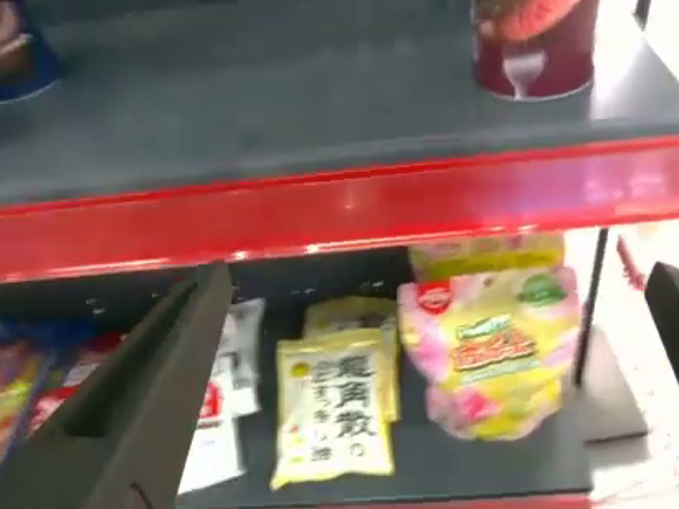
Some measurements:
1. Grasp planning: width of the white bag located at [339, 405] in cm? Round it.
12 centimetres
2. whats closer to the camera the white bag located at [339, 405] or the pink-and-yellow bag located at [496, 347]
the pink-and-yellow bag
3. What is the maximum extent of the white bag located at [339, 405] in cm? Round it.
17 centimetres
4. What's the 3D distance the white bag located at [339, 405] to the pink-and-yellow bag located at [496, 347] in cm? Round it.
21 centimetres
